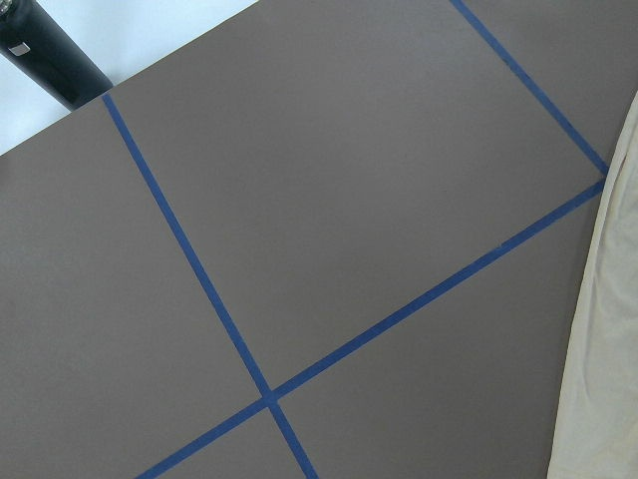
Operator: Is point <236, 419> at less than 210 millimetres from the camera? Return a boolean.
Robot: false
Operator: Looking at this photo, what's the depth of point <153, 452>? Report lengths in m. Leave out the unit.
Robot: 0.440
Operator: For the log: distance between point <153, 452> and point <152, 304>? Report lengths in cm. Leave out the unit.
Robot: 14.1
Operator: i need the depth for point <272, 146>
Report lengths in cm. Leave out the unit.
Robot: 50.6
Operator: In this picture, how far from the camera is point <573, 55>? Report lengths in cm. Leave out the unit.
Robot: 49.6
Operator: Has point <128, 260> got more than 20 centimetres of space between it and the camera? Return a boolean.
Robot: true
